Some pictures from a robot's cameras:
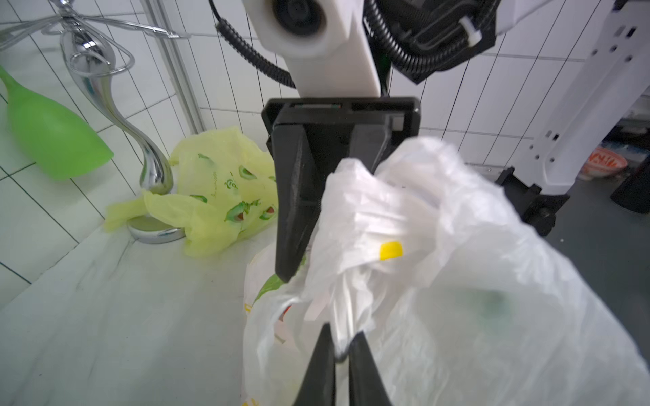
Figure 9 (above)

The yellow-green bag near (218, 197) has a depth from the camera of 0.401 m.
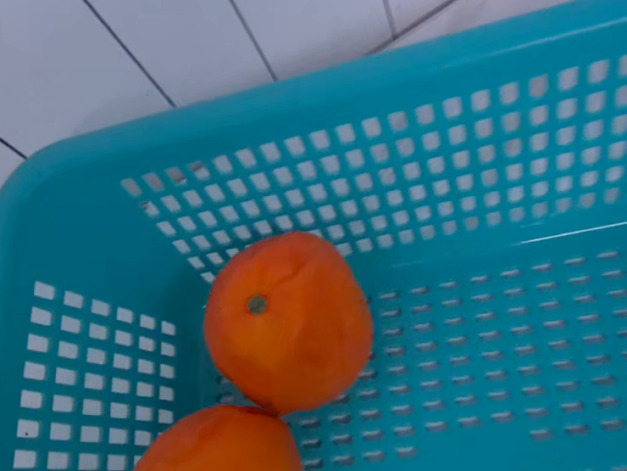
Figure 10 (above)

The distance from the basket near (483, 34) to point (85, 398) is 0.207 m.
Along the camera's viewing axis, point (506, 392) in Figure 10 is 0.248 m out.
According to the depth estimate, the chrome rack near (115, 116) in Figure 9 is 0.337 m from the camera.
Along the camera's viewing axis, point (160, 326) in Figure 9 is 0.308 m out.
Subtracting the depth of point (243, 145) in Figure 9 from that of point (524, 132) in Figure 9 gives 0.110 m.
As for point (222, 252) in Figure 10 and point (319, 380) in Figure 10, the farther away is point (222, 252) in Figure 10.
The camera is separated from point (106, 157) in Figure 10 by 0.229 m.
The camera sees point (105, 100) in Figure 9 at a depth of 0.319 m.
